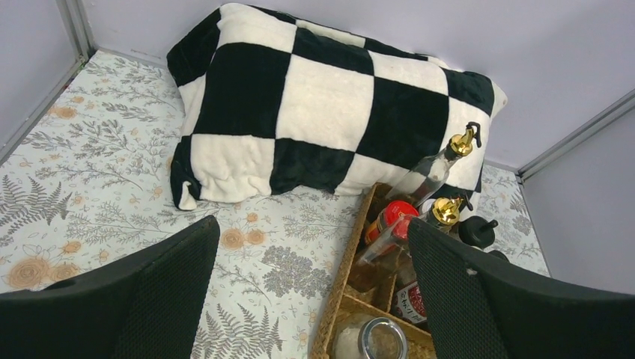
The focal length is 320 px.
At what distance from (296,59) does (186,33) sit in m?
0.288

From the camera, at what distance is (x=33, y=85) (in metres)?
0.592

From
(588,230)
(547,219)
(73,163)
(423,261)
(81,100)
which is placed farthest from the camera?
(547,219)

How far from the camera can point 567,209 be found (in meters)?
0.816

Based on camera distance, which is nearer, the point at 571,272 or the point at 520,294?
the point at 520,294

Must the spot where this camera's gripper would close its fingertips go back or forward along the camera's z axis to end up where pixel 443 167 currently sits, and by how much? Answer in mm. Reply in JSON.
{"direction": "forward", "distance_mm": 352}

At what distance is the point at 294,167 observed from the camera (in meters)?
0.580

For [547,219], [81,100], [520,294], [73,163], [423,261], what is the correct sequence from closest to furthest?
[520,294] → [423,261] → [73,163] → [81,100] → [547,219]

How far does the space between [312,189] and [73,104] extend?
48.4cm

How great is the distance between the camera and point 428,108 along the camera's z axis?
584 mm

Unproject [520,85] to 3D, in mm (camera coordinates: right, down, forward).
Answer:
(463, -225, 734)

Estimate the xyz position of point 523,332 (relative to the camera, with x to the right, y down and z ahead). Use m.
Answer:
(0.043, 0.032, 0.067)

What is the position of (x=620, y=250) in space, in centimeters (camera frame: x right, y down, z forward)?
(65.1, 14.7, 68.8)

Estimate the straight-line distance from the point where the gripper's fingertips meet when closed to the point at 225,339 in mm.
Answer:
410

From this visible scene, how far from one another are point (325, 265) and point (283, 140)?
237mm

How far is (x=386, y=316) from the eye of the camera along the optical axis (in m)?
0.508

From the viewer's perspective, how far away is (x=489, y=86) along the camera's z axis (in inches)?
26.95

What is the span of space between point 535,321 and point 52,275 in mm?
578

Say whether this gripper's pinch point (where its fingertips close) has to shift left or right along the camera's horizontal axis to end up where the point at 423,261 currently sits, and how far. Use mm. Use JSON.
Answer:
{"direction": "right", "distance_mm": 44}

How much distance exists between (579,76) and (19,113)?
3.695 ft

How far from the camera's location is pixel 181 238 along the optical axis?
4.44 inches

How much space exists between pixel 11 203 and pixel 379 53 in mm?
682

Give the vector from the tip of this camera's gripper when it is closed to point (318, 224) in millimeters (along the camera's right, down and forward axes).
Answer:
(1, 61, 478)

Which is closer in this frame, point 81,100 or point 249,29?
point 249,29

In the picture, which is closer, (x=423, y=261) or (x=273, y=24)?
(x=423, y=261)

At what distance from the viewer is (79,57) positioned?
690 millimetres

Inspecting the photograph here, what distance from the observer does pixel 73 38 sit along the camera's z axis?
2.172 feet
